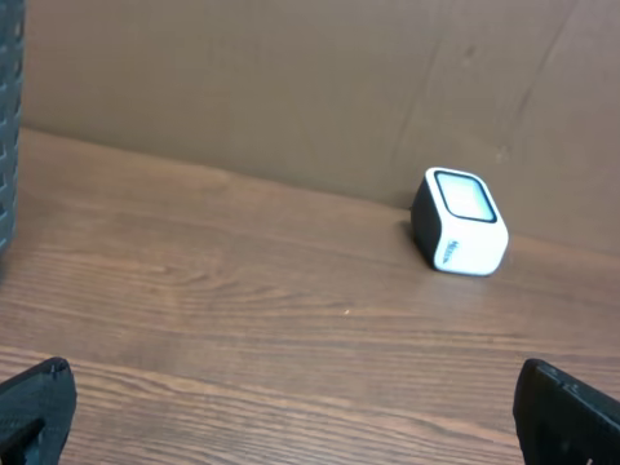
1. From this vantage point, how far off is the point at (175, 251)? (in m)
Approximately 0.42 meters
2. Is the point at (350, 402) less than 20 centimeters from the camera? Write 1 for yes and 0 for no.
0
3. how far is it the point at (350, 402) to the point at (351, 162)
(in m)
Approximately 0.39 meters
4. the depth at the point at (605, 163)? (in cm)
Approximately 64 centimeters
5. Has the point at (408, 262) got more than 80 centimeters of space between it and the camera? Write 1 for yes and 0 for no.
0
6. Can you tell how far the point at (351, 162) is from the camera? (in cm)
Approximately 63 centimeters
